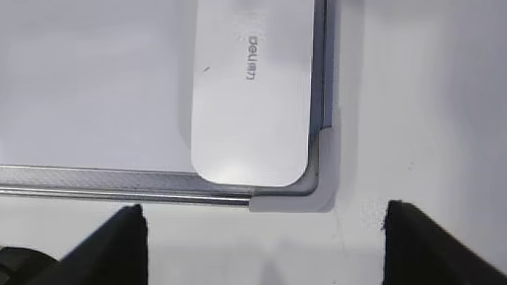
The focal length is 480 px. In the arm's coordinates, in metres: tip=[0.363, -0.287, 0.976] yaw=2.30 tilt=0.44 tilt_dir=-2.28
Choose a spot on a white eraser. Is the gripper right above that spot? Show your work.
White eraser: at (253, 63)
Where the gripper would land: (274, 184)
Offset right in the picture ~ -0.011 m
Offset up in the picture ~ 0.062 m
Picture right, in the arm's axes = (cos(yaw), sin(yaw)) = (cos(2.30), sin(2.30)) = (-0.666, 0.746)
Picture up, in the arm's axes = (-sin(yaw), cos(yaw)) = (-0.746, -0.666)
Move = offset right * picture right + offset up * picture up = -0.011 * (-0.666, 0.746) + 0.062 * (-0.746, -0.666) = (-0.039, -0.049) m
New position = tip + move = (0.363, -0.287) + (-0.039, -0.049) = (0.324, -0.336) m
Distance to move = sqrt((-0.039)**2 + (-0.049)**2) = 0.063 m
Lined up (within 0.02 m)? 0.063 >= 0.02, so no
